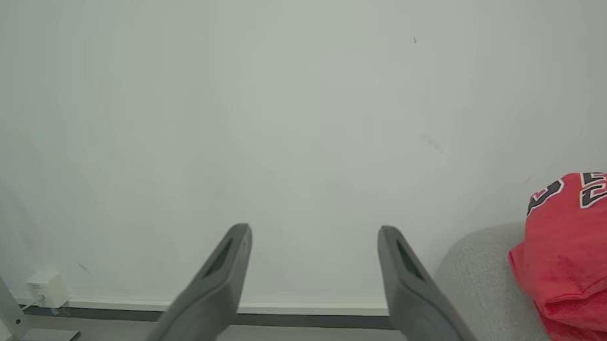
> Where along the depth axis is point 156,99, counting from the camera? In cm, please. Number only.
65.4
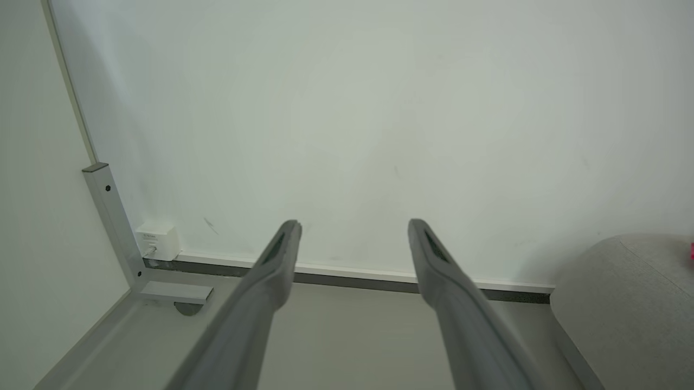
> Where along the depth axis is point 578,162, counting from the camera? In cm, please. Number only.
58.2
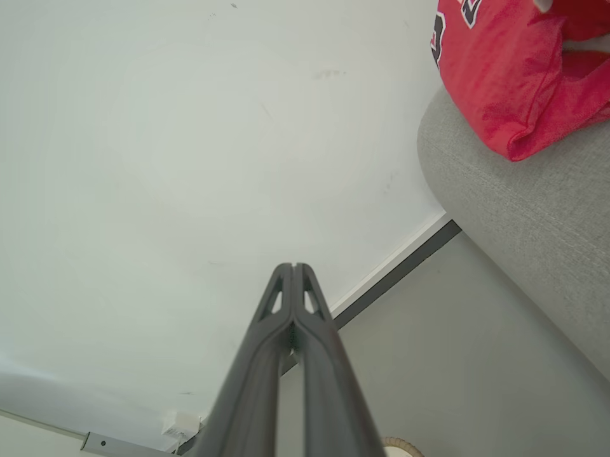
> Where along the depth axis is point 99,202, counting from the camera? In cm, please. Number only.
58.2
